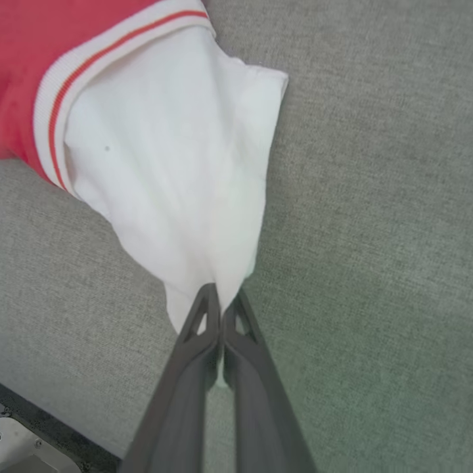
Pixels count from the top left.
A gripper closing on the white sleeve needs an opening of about 8 centimetres.
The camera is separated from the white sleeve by 12 centimetres.
